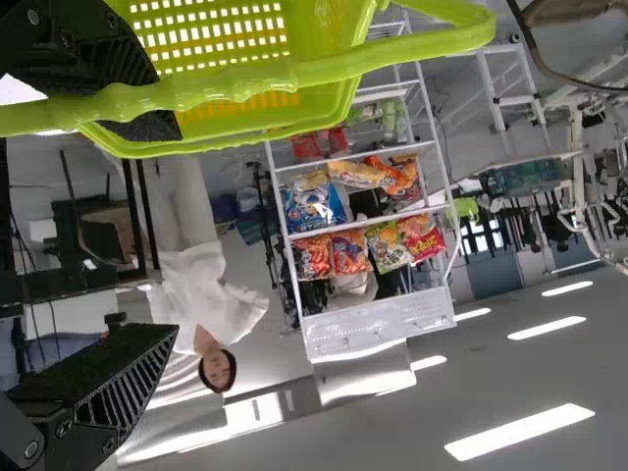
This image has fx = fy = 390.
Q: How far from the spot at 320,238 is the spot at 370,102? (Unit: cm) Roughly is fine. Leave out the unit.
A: 66
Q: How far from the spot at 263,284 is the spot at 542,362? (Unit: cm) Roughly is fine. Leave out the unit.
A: 345
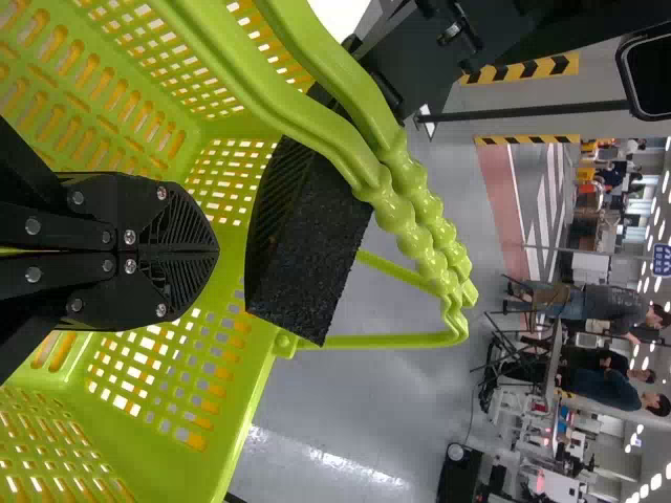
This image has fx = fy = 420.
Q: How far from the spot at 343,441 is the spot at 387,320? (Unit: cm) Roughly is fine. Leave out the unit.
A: 73
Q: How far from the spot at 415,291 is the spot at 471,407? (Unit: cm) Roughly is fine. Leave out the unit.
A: 229
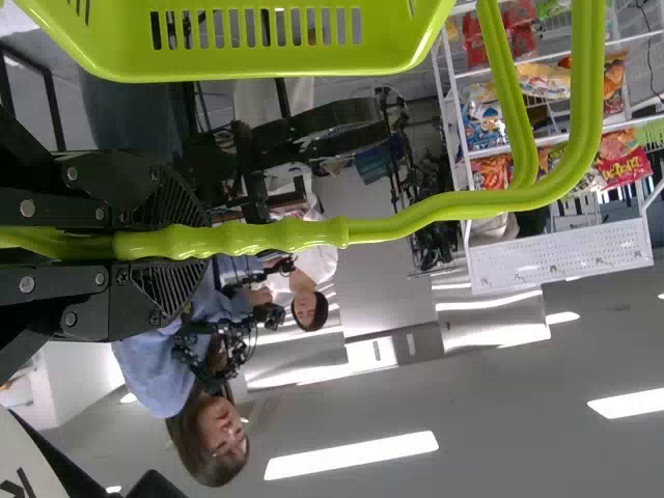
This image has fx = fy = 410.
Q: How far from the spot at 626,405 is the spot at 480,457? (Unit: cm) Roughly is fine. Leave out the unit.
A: 114
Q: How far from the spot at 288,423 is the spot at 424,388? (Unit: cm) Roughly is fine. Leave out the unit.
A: 130
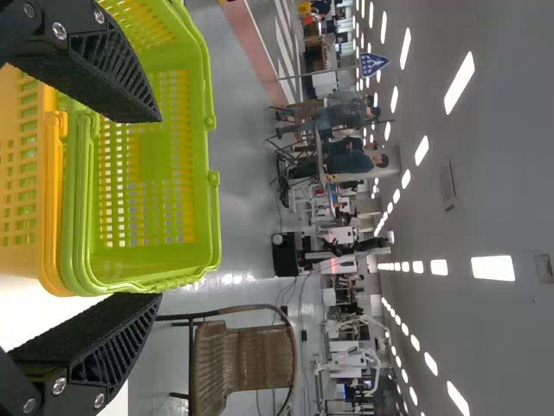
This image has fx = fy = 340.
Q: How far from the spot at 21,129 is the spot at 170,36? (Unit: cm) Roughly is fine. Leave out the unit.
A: 29
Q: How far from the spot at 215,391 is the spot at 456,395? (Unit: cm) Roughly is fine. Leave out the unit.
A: 570
